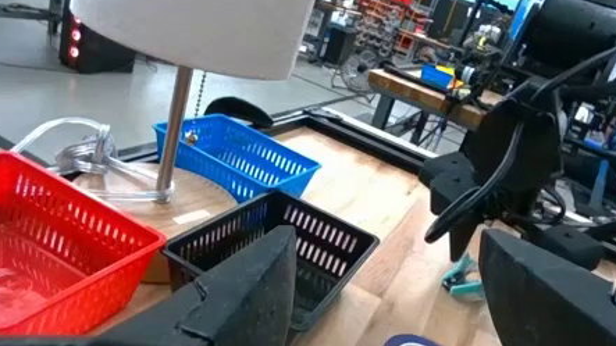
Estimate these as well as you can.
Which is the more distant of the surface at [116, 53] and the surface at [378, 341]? the surface at [116, 53]
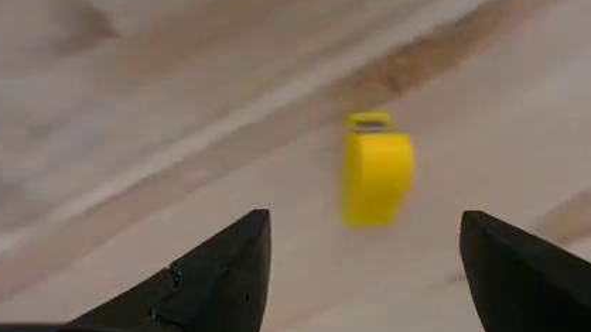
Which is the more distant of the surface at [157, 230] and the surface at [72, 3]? the surface at [157, 230]
